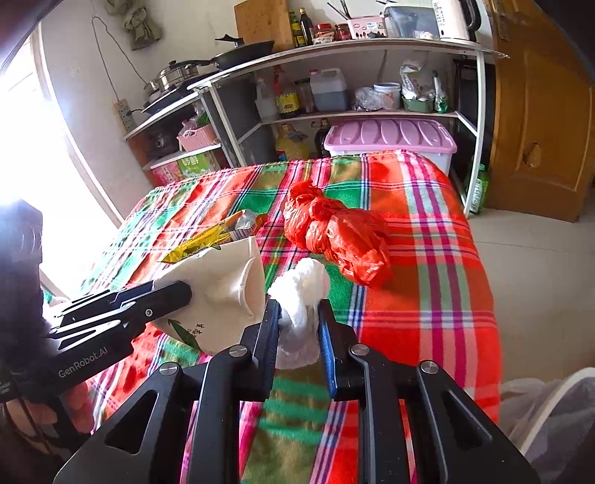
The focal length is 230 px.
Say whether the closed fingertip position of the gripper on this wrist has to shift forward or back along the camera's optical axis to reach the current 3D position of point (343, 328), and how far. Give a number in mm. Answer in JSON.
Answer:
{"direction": "back", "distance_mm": 37}

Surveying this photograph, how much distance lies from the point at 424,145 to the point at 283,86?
0.71 meters

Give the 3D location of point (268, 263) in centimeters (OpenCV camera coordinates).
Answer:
(-2.6, 1.3, 21.6)

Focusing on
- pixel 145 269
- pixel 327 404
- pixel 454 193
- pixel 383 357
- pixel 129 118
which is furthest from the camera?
pixel 129 118

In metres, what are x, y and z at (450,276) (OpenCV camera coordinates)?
(0.122, 0.020, 0.151)

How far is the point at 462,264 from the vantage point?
154 mm

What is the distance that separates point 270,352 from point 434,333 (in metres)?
0.12

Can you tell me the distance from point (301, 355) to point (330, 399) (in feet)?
0.14

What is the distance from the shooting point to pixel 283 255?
21.7 centimetres

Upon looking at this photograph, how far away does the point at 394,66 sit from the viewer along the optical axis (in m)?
0.77

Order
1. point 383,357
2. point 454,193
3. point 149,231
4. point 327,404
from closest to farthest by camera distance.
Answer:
point 383,357, point 327,404, point 454,193, point 149,231

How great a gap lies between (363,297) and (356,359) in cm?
9.7

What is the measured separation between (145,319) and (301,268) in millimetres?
102

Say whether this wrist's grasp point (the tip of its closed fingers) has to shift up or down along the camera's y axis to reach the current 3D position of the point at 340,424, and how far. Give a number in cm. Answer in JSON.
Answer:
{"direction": "down", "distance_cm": 6.9}

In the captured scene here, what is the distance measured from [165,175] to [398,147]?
130.3 centimetres

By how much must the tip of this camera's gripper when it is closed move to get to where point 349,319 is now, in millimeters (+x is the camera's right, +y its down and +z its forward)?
(36, 13, 25)

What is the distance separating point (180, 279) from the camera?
153mm

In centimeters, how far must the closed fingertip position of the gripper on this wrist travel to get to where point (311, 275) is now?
2.6

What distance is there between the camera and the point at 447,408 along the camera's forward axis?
0.156 ft

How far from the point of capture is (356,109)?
2.942 feet

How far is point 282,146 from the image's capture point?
1.19 meters

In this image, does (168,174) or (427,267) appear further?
(168,174)

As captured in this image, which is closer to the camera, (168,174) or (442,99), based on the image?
(442,99)

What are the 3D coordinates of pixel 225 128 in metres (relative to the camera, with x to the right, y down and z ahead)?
(-0.305, -0.527, 0.857)

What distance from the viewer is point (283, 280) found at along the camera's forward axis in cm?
11.9

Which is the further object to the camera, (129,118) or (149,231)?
(129,118)

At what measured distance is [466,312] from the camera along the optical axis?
5.05 inches
